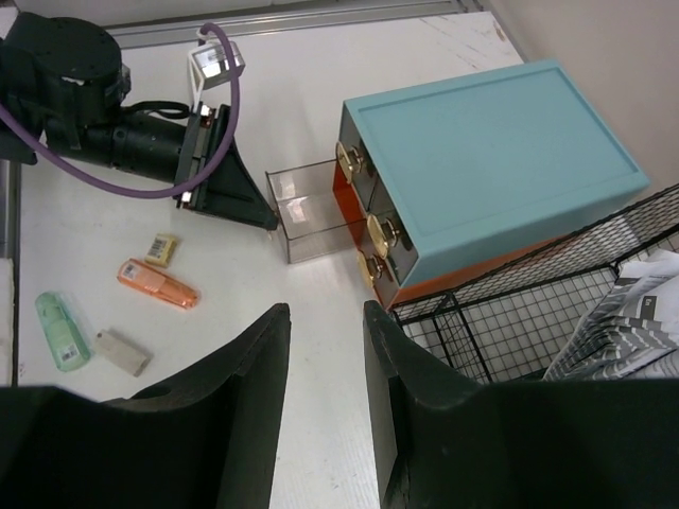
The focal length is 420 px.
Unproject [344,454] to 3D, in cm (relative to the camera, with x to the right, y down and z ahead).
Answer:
(0.2, 18.0, 38.2)

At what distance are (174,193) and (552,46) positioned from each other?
0.57 meters

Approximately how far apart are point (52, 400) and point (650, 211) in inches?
16.14

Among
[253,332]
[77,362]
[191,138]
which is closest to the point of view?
[253,332]

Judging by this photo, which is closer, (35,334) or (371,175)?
(371,175)

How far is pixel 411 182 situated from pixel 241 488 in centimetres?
29.1

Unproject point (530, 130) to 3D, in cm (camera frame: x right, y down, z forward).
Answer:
(17.1, -11.4, 37.6)

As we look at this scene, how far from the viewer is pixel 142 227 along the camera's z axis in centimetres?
45.8

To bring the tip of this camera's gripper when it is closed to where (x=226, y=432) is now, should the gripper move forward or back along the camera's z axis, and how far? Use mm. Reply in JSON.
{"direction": "back", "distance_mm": 81}

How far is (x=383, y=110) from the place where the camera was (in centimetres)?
36.9

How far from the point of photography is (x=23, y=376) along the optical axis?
38.2 cm

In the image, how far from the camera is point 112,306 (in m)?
0.42

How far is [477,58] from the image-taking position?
628 mm

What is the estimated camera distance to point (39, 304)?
1.326 feet

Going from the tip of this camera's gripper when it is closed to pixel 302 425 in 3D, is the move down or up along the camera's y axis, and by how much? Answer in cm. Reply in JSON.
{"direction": "down", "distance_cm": 13.7}

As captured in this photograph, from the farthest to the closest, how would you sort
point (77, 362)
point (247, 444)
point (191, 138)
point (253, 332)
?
point (77, 362) → point (191, 138) → point (253, 332) → point (247, 444)

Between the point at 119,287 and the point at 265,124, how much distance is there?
26.4cm

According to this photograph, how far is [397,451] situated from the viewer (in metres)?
0.06

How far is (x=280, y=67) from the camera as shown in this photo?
582mm

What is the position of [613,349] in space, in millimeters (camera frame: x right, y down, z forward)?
(151, 51, 230)

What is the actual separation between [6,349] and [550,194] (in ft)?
1.67

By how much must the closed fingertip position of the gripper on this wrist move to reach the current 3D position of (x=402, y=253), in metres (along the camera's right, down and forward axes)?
(0.055, -0.022, 0.191)

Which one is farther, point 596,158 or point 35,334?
point 35,334

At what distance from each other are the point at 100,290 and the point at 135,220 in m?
0.09

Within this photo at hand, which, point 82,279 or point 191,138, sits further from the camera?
point 82,279

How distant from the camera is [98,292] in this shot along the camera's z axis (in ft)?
1.39

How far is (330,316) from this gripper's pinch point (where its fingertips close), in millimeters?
290
